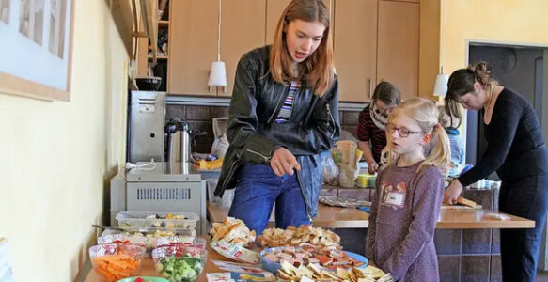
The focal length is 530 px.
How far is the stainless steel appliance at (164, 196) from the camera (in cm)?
184.7
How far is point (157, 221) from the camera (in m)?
1.62
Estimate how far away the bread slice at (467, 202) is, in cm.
276.0
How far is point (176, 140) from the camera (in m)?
3.10
